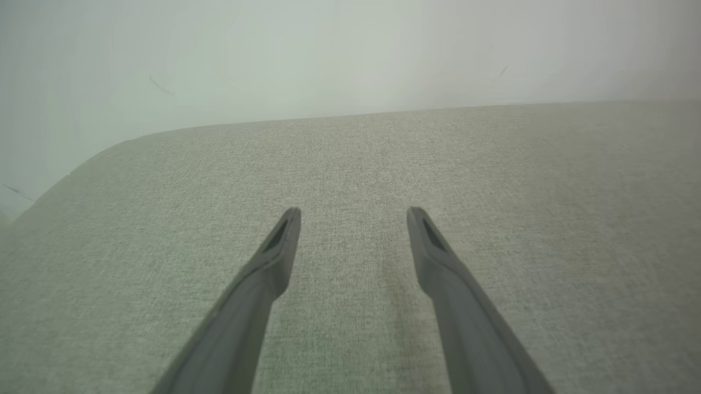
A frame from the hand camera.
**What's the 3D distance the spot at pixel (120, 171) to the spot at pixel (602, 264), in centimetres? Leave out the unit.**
40.1

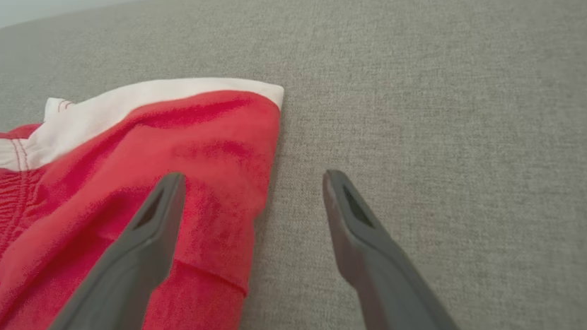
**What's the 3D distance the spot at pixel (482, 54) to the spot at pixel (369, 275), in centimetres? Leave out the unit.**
15.9

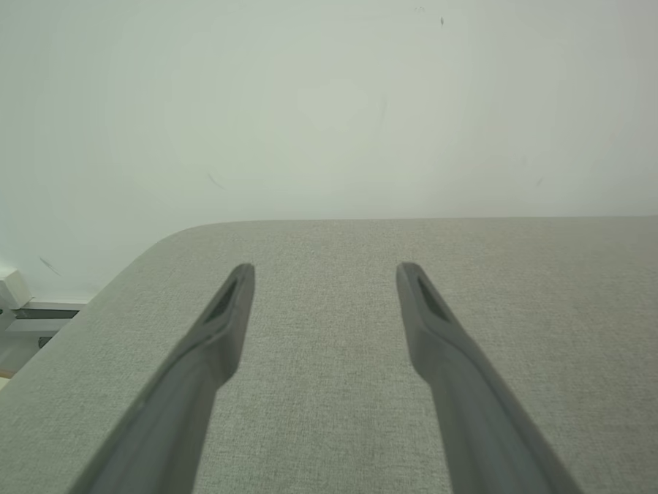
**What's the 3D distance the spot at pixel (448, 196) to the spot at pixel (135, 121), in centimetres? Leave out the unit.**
58.6

